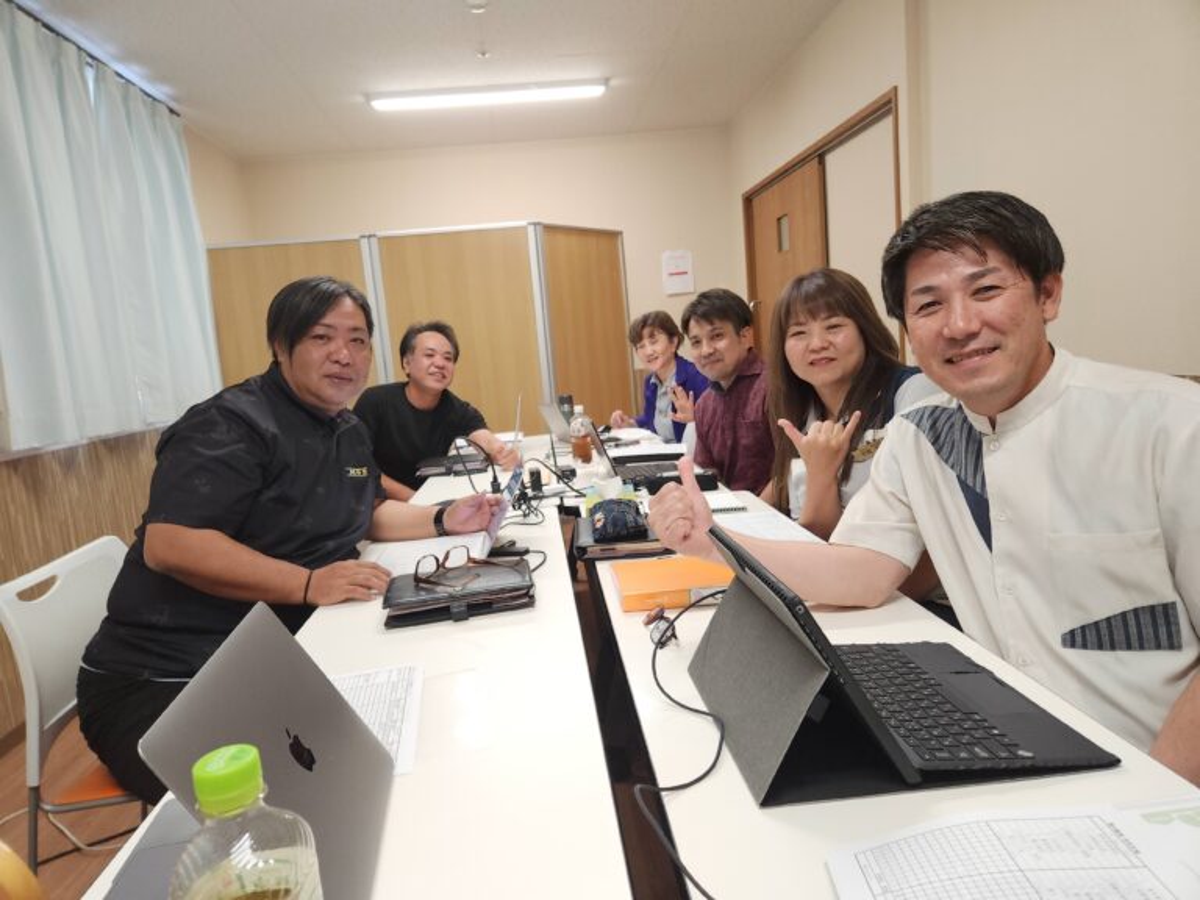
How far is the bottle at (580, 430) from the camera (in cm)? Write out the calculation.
Edges: (578, 404), (584, 463)
True size ≈ 21.8 cm
Apparent size = sqrt((584 - 578)^2 + (463 - 404)^2) = 59 px
Focal length ≈ 800 px
Distance from the camera = focal length * true size / apparent size = 800 * 21.8 / 59 = 295.6 cm
